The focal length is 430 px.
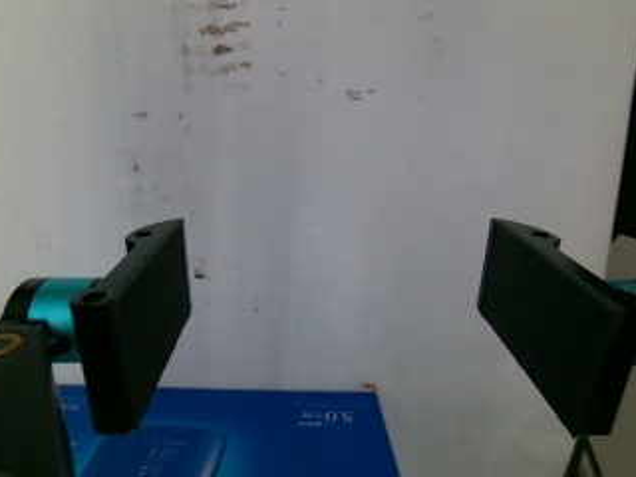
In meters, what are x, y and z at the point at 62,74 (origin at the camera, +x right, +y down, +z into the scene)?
(-0.149, -0.095, 0.243)

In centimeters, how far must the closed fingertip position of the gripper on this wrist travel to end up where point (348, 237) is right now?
15.7

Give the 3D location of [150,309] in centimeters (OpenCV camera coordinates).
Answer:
(-3.4, 1.4, 8.5)

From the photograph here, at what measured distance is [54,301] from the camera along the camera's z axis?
0.256 ft

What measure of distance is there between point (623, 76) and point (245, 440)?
0.298m

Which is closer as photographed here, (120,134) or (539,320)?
(539,320)

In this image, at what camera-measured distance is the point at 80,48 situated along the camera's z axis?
24.0 cm

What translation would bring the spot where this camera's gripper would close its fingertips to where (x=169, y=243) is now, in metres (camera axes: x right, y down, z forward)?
(-0.039, -0.006, -0.015)

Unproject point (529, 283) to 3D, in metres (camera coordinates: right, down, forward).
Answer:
(0.046, 0.010, 0.096)

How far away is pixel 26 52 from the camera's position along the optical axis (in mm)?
240

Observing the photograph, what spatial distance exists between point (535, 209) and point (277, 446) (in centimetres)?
20.7

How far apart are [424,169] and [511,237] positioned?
163 millimetres

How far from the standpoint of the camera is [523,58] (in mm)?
250

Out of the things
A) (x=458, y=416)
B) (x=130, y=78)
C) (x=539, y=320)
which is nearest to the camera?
(x=539, y=320)

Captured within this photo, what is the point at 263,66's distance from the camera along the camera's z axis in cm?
24.6

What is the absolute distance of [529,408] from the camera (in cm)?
30.1

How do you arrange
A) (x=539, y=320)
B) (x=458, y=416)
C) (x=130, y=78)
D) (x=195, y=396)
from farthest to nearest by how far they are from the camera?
(x=458, y=416)
(x=195, y=396)
(x=130, y=78)
(x=539, y=320)

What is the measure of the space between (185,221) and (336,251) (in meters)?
0.096

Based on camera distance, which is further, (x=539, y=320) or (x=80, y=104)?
(x=80, y=104)

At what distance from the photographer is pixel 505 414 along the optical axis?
0.988 feet

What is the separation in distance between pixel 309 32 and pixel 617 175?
20.3 cm

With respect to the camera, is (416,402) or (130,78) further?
(416,402)

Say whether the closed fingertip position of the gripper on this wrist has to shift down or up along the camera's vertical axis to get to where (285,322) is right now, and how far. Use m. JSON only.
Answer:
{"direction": "down", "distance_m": 0.048}

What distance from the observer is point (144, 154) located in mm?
254

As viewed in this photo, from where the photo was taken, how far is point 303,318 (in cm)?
28.1

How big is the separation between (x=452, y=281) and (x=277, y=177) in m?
0.128

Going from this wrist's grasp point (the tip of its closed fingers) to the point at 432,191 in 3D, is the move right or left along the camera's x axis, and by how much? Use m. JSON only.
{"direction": "right", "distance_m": 0.065}
